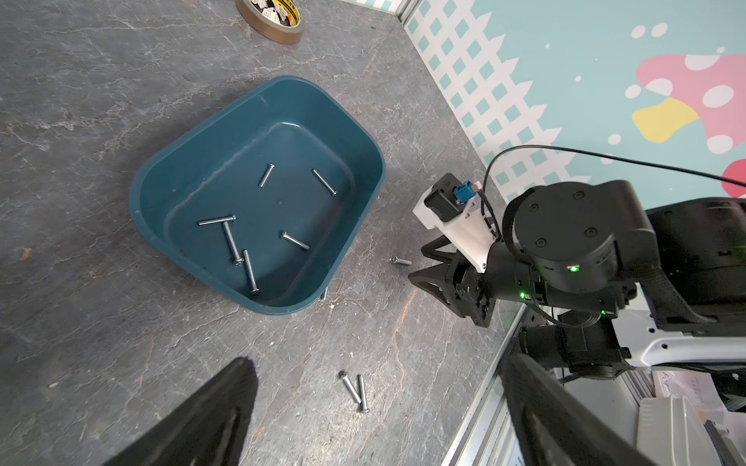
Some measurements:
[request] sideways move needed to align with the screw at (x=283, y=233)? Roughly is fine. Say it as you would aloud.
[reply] Left: four inches.
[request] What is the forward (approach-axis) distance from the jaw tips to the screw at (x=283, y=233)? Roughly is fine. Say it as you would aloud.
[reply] Eight inches.
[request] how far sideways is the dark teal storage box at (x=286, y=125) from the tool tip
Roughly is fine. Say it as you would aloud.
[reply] Left: five inches.
